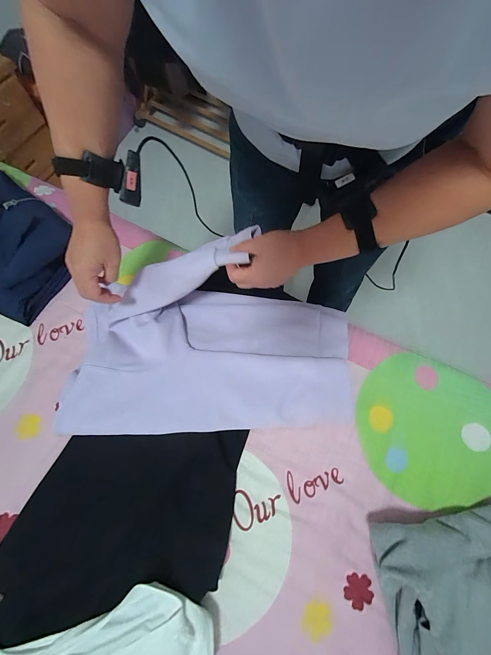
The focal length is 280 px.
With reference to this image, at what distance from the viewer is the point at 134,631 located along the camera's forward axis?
1.320ft

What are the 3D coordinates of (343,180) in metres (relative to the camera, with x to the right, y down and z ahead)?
(0.127, -0.191, 0.359)

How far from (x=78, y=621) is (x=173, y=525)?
0.165m

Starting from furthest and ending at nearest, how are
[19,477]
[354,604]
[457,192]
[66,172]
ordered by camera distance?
1. [19,477]
2. [354,604]
3. [66,172]
4. [457,192]

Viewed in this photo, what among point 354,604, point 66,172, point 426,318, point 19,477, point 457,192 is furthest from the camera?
point 426,318

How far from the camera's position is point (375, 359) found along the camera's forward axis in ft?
1.888

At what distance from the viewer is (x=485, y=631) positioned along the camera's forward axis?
0.360 meters

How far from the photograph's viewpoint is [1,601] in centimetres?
40.5

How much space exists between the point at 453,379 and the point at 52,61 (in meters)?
0.766

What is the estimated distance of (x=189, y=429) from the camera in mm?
502

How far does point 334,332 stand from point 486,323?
1.002m

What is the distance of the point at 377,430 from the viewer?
528 mm

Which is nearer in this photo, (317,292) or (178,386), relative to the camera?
(178,386)

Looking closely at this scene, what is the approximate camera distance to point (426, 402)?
0.543 meters

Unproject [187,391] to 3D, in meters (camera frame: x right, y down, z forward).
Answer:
(-0.106, 0.117, 0.503)

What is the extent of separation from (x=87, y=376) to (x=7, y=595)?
1.056ft

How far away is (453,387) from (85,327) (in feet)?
2.497

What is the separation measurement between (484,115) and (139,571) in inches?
27.89

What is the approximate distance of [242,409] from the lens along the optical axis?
50.9 cm

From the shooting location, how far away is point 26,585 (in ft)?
1.310

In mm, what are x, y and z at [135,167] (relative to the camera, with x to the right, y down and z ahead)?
(-158, -231, 400)

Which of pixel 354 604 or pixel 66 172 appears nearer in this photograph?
pixel 66 172

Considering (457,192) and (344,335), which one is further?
(344,335)
